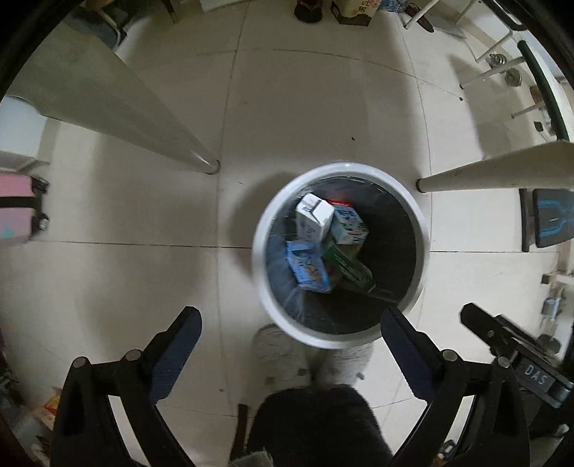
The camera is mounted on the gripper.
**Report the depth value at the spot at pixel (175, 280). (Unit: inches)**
It's 21 in away.

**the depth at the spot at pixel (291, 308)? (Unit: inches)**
Approximately 12 in.

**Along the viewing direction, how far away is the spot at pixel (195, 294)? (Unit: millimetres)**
The depth is 532 mm.

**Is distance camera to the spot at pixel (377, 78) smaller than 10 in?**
No

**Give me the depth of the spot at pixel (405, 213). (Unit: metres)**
Roughly 0.29 m.

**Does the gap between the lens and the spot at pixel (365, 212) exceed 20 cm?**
Yes

